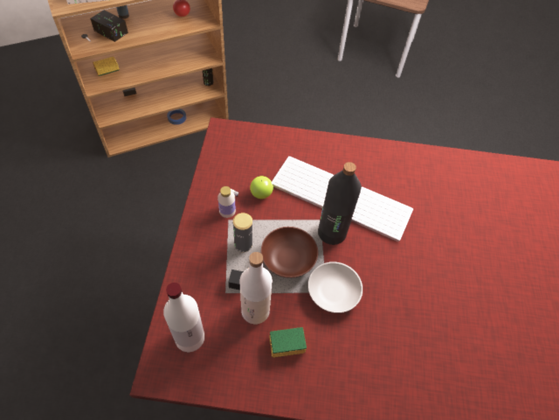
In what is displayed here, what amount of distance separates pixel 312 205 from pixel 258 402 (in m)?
0.604

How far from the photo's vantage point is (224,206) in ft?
4.503

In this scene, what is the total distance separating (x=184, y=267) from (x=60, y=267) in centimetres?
104.0

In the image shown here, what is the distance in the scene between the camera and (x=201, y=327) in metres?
1.142

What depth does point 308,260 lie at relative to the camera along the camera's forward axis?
4.397 ft

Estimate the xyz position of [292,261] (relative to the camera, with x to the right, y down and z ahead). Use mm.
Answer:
(36, 147, 1347)

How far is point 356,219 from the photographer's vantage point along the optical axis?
142.6cm

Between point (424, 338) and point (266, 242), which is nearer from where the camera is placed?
point (424, 338)

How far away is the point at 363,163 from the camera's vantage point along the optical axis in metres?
1.570

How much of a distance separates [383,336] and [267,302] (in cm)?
33.2

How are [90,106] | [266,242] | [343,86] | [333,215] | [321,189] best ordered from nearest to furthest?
[333,215]
[266,242]
[321,189]
[90,106]
[343,86]

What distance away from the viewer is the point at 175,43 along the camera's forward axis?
7.666 feet

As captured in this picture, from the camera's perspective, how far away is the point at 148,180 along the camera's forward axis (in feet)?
7.777

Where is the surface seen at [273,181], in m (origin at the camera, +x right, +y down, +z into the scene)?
(-0.018, -0.090, 1.491)

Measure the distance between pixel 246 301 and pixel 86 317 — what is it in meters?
1.129

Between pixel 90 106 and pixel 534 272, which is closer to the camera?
pixel 534 272

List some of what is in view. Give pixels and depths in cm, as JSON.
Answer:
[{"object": "cube", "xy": [235, 279], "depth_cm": 126.8}, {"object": "bottle", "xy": [255, 290], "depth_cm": 108.0}, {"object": "can", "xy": [243, 232], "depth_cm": 126.2}]

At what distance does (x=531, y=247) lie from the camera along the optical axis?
1416mm
